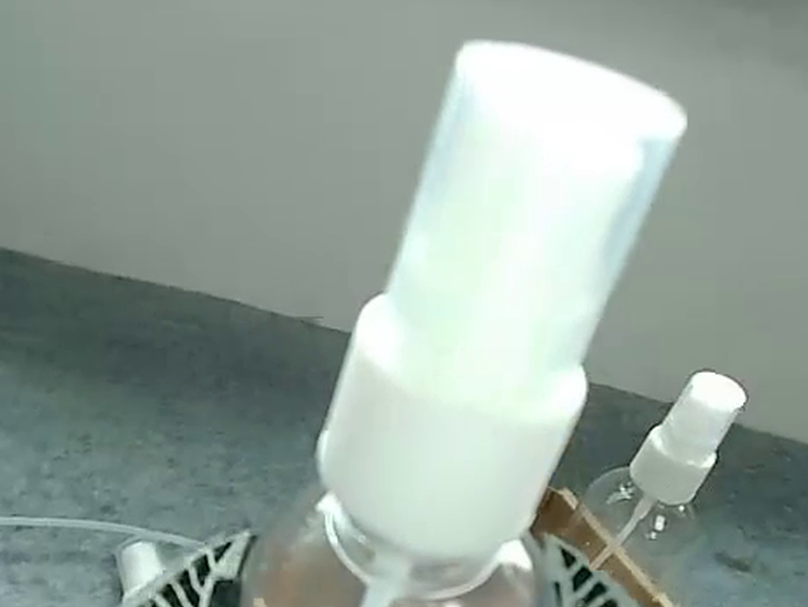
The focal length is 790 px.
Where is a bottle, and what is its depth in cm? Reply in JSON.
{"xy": [635, 506], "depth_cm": 28.1}
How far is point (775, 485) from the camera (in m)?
0.473
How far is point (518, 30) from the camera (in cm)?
39.9
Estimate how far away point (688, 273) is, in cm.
46.6
